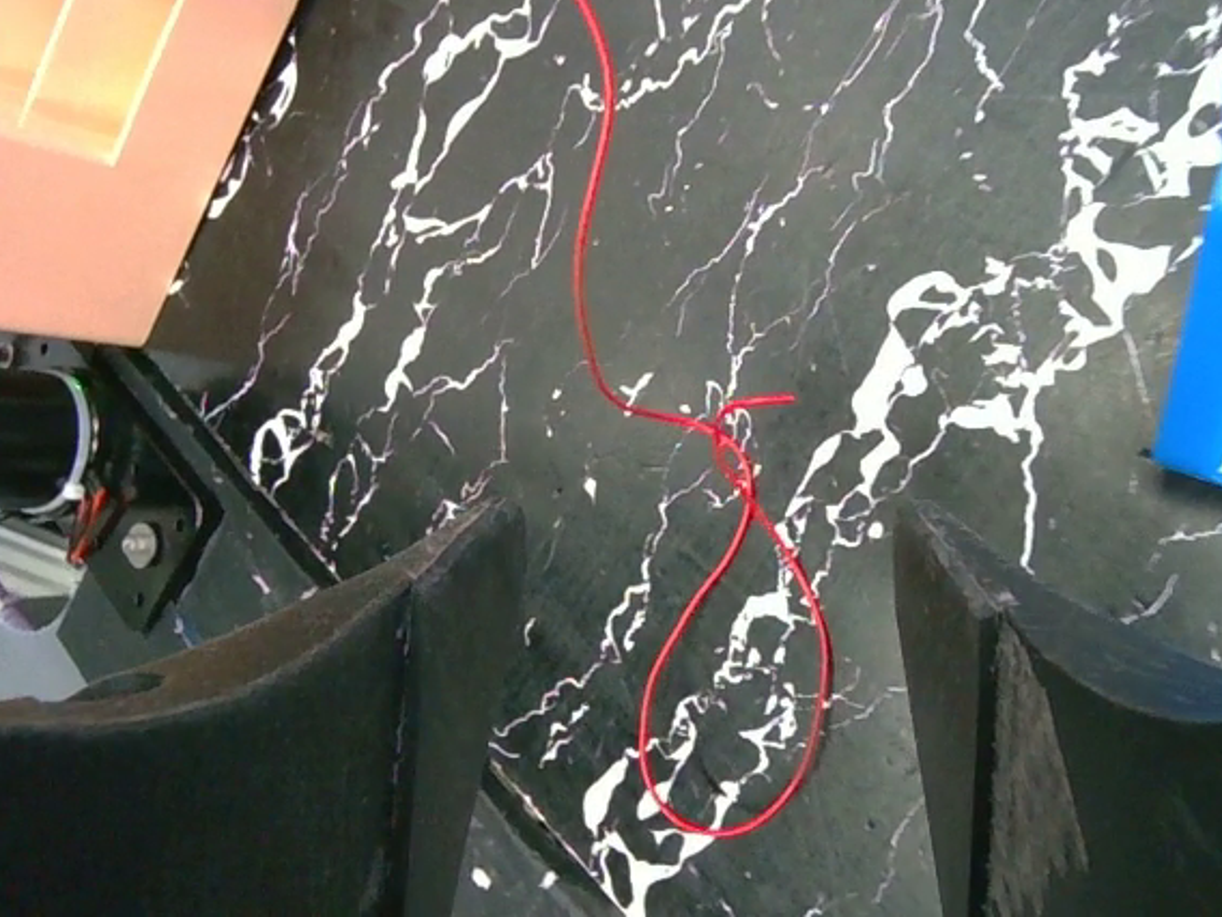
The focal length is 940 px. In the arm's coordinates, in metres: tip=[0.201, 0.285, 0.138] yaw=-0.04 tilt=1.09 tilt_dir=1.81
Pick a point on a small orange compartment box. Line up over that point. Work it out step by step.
Small orange compartment box: pixel (121, 65)
Going straight down, the gripper lands at: (924, 530)
Error right in the image ≈ -0.308 m
Error up in the image ≈ 0.187 m
Image right, in the arm's axes = (cos(yaw), sin(yaw)) = (cos(-0.04), sin(-0.04)) = (0.999, -0.040)
Image up, in the arm's axes = (-sin(yaw), cos(yaw)) = (0.040, 0.999)
Move = error right * image right + error up * image up = -0.308 * (0.999, -0.040) + 0.187 * (0.040, 0.999) = (-0.300, 0.199) m
Target = tip + move = (0.201, 0.285) + (-0.300, 0.199) = (-0.099, 0.484) m
Distance to move = sqrt((-0.300)^2 + 0.199^2) = 0.360 m
Already lined up (within 0.02 m)? 0.360 >= 0.02, so no
